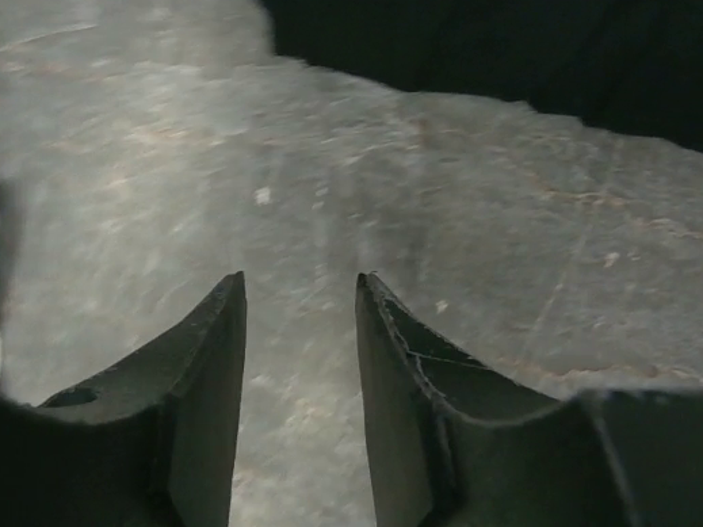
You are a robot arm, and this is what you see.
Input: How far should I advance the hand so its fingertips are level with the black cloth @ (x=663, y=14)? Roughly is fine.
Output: Close to 5 cm.
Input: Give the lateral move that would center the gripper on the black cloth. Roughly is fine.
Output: 9 cm right.
